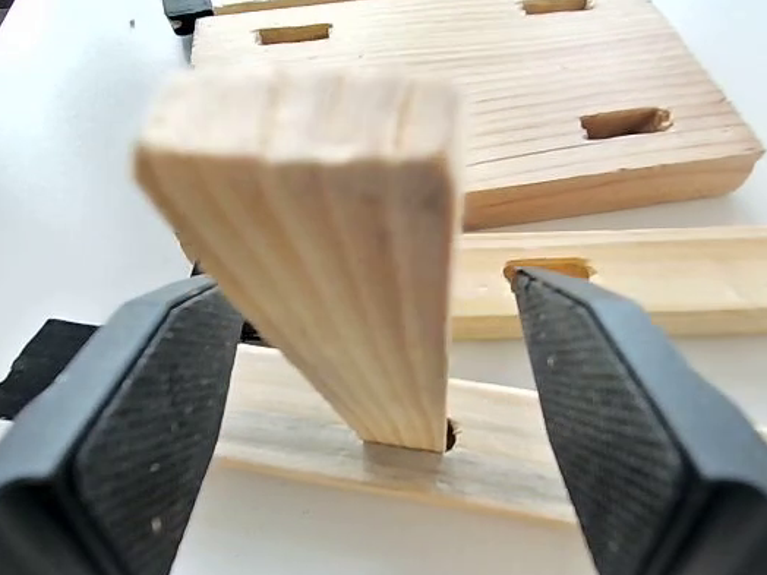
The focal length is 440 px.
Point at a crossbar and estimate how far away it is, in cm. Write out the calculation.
Pixel: (325, 233)
Edge pixels: (187, 247), (454, 266)
Span in the image = sqrt((454 - 187)^2 + (266 - 247)^2) = 268 px
Physical span ≈ 3.2 cm
Depth = focal length * physical span / span in the image = 440 * 3.2 / 268 = 5.3 cm
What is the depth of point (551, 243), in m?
0.161
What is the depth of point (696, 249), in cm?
15.9
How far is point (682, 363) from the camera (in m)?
0.061
